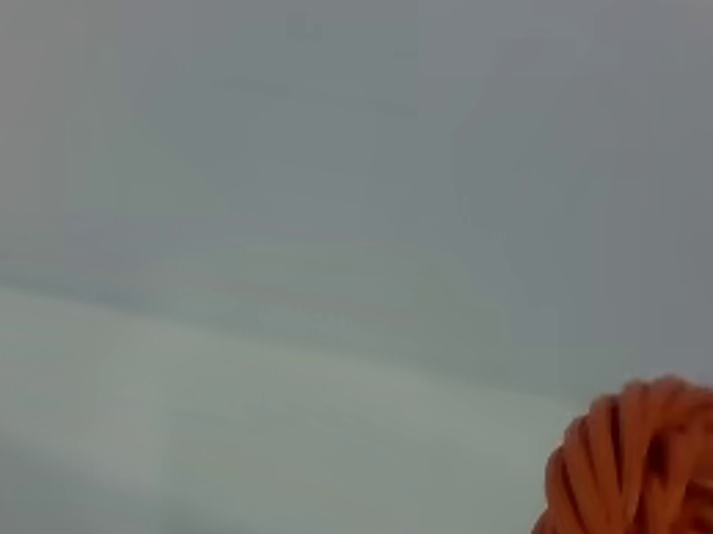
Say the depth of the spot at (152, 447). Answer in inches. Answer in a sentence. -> Along the camera's viewing axis, the spot at (152, 447) is 17.9 in out.
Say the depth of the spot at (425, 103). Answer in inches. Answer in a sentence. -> Along the camera's viewing axis, the spot at (425, 103) is 18.0 in out.
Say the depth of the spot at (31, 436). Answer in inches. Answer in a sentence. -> Along the camera's viewing axis, the spot at (31, 436) is 16.9 in out.
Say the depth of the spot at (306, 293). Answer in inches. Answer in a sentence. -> Along the camera's viewing axis, the spot at (306, 293) is 19.9 in out.
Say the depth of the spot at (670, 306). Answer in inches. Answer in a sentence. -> Along the camera's viewing axis, the spot at (670, 306) is 22.5 in out.
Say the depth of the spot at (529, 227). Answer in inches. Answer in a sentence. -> Along the camera's viewing axis, the spot at (529, 227) is 20.2 in out.
